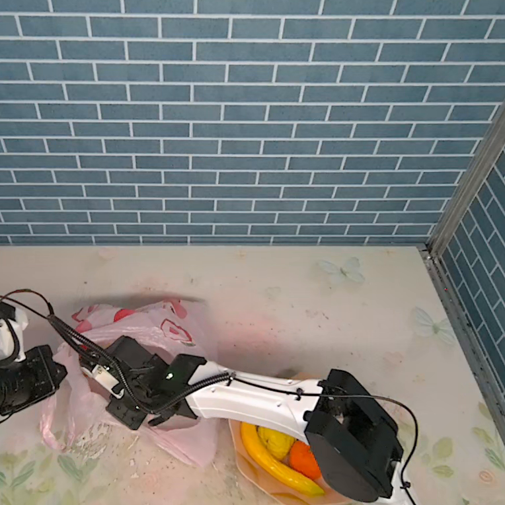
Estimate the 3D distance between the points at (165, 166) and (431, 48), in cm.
55.9
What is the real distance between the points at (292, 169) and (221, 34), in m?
0.338
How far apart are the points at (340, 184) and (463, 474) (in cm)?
64.6
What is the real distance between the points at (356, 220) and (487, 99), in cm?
36.6
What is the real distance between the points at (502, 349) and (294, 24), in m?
0.783
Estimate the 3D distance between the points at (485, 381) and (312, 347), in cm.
36.8
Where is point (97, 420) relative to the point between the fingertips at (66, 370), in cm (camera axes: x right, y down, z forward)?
3.5, 9.6, 7.1
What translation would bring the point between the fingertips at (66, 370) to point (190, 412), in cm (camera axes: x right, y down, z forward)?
19.0, 4.3, -8.8
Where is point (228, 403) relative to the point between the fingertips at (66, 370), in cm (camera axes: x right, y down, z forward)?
23.7, 1.7, -14.7
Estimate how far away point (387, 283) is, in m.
1.194
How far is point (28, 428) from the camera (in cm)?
92.5
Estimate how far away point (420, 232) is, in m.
1.249
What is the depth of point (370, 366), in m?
1.025
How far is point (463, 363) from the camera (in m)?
1.040
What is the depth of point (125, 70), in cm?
91.8
